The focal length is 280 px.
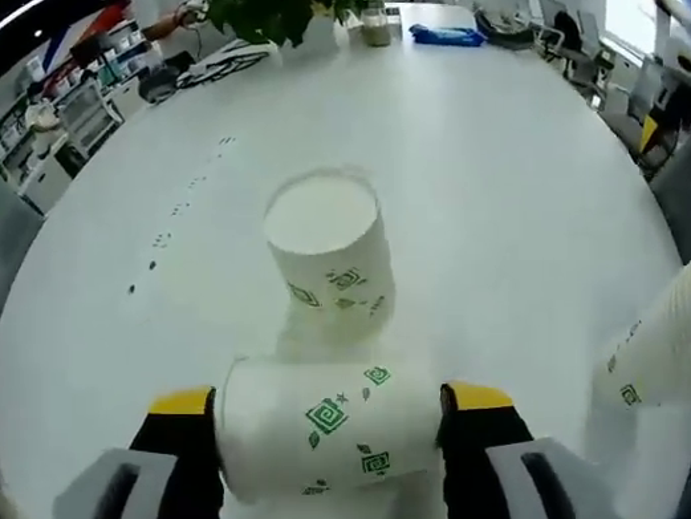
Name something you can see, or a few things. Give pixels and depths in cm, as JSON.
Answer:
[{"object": "upright cup", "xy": [329, 260], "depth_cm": 11.7}]

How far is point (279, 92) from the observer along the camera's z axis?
41.3 cm

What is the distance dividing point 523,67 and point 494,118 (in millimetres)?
328

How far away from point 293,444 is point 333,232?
85mm

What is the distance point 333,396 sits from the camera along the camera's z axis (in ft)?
0.297

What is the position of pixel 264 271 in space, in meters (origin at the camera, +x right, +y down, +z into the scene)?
(-0.064, 0.010, 0.216)

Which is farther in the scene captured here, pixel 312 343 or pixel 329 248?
pixel 312 343

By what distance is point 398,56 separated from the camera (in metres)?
0.452

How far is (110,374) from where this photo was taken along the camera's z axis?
0.583ft

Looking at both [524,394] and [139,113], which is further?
[139,113]

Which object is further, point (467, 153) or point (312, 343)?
point (467, 153)

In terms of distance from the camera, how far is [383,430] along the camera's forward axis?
0.086 m

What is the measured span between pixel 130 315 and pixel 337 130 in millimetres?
306

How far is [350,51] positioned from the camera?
506 mm

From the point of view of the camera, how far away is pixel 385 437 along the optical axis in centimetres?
8.5

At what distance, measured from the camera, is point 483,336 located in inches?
6.50

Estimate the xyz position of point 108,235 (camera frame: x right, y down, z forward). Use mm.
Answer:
(-331, -34, 286)

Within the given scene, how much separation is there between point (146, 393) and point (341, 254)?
8.01 inches
